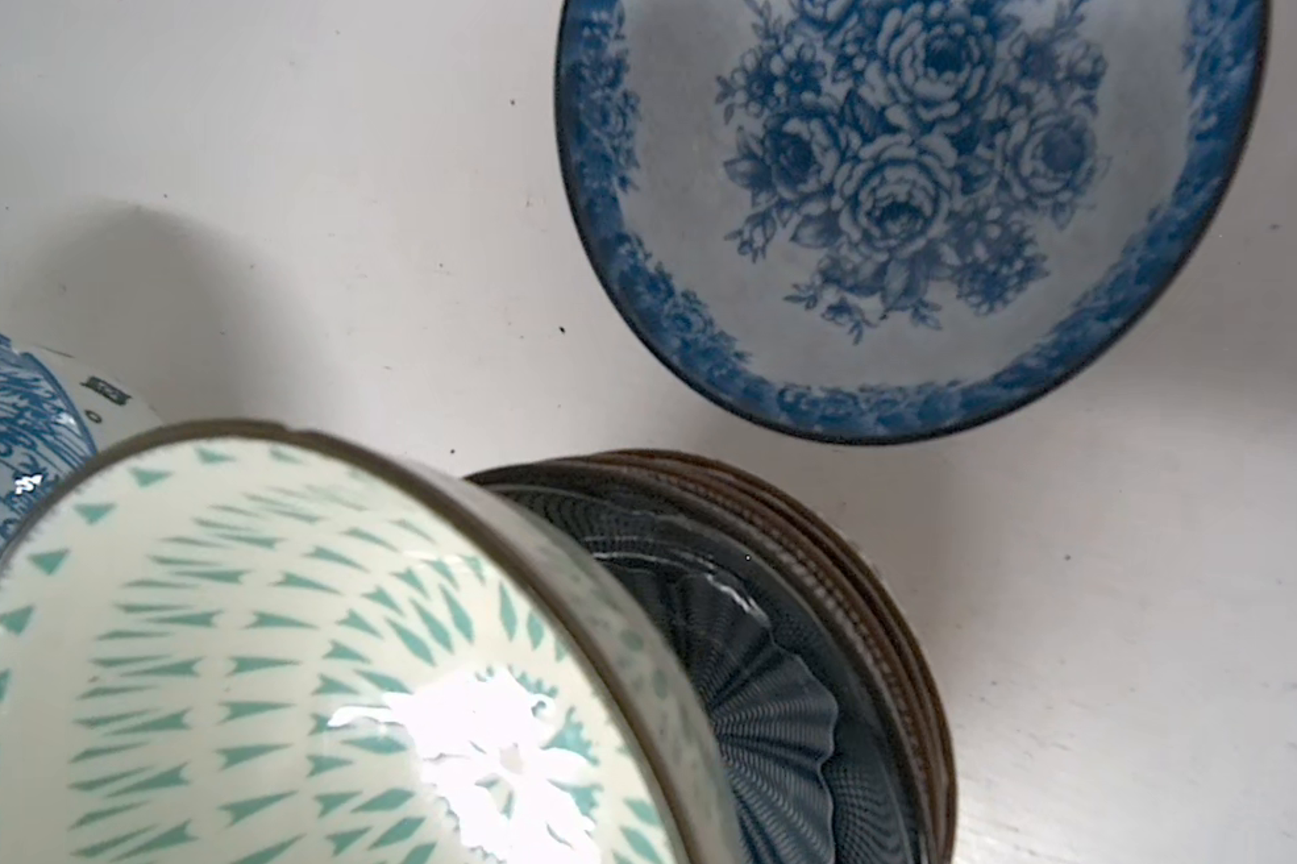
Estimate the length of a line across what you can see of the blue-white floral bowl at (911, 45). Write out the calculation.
Physical size ≈ 11.6 cm
Edge pixels: (558, 67), (1262, 67)
Size in pixels = 1262 - 558 = 704 px
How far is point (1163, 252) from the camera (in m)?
0.134
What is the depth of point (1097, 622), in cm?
19.3
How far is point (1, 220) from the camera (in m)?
0.312
